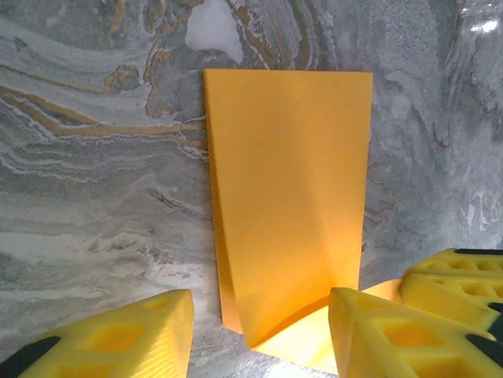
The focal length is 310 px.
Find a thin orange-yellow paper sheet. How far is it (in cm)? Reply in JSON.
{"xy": [288, 131], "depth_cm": 12.4}
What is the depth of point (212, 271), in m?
0.117
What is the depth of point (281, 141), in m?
0.123
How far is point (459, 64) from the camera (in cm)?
22.7
